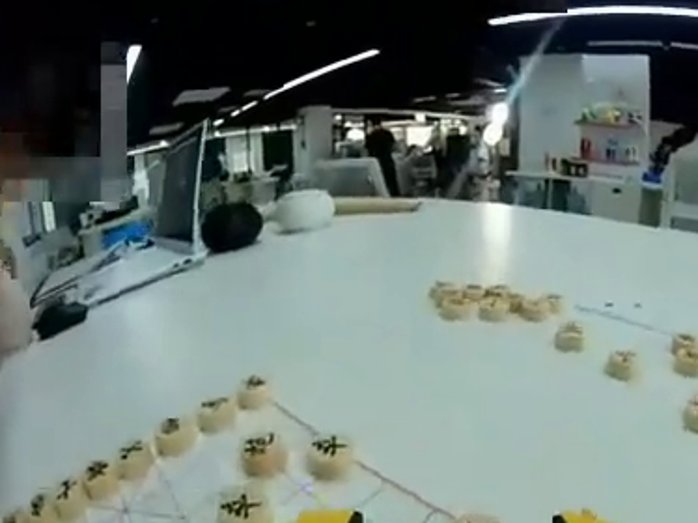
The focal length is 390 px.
**So how far away from us is the spot at (504, 325) in this picture?**
Approx. 322 millimeters

**Say how far the spot at (689, 424) is from the spot at (504, 325).**
Approx. 184 millimeters

**Order the spot at (213, 297) and the spot at (689, 424) by distance to the camera: which is closest?**
The spot at (689, 424)

**Along the viewing direction, how far away is the spot at (504, 8)?**
Approx. 3539 millimeters

